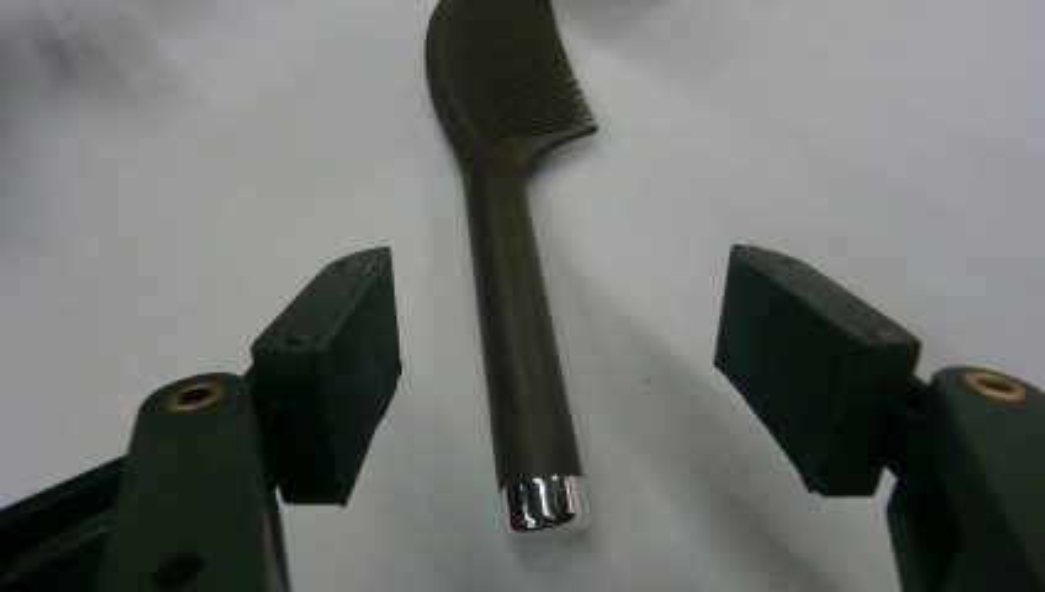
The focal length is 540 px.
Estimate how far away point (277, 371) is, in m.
0.070
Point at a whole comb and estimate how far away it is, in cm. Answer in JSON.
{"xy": [513, 112], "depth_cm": 17.8}
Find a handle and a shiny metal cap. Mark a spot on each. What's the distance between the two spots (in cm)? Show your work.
Handle: at (531, 425), depth ≈ 11.7 cm
Shiny metal cap: at (543, 501), depth ≈ 11.0 cm
Gap in the image plane ≈ 1.4 cm
Depth gap = 11.7 - 11.0 = 0.7 cm
Distance = √(gap in the image plane² + depth gap²) = √(1.4² + 0.7²) = 1.6 cm
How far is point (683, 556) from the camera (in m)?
0.116
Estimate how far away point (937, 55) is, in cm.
15.8
